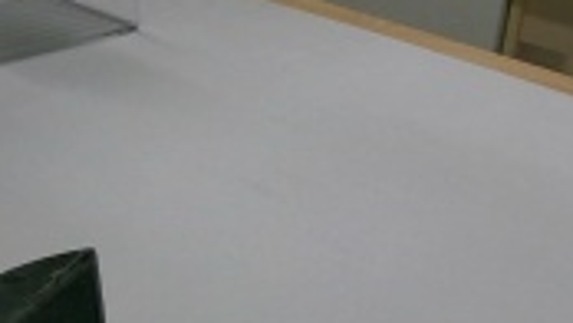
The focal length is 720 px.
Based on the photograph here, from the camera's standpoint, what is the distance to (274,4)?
0.556 meters

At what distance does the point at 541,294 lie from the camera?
248mm

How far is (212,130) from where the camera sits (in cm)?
35.8

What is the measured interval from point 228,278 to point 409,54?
26.8 cm

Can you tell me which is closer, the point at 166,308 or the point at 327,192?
the point at 166,308

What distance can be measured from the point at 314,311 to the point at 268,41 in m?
0.276

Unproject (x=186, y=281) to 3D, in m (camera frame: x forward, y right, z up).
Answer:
(0.252, -0.034, -0.042)

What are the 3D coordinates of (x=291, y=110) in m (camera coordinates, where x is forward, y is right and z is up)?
(0.383, 0.004, 0.026)

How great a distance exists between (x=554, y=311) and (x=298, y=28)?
0.317 metres

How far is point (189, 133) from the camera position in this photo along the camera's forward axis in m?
0.355

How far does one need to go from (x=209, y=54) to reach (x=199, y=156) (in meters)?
0.135

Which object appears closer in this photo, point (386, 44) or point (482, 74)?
point (482, 74)

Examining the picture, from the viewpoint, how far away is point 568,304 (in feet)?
0.799

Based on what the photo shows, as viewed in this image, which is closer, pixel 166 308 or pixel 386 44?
pixel 166 308

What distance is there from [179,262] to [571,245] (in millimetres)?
154

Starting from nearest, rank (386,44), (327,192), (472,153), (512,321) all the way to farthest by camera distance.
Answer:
(512,321)
(327,192)
(472,153)
(386,44)

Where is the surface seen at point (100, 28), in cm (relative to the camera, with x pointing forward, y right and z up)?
(46.6, -11.2, 8.0)

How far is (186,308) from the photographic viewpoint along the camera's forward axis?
9.39 inches

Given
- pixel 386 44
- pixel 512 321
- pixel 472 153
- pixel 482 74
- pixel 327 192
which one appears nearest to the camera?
pixel 512 321

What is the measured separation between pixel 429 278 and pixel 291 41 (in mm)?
263

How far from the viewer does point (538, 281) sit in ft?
0.837

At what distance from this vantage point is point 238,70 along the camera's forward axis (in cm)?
43.1

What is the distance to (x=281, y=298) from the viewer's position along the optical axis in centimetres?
24.4
